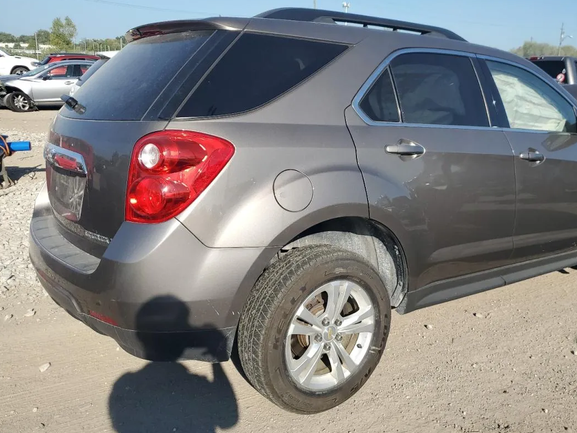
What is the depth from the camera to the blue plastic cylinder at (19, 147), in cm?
719.1
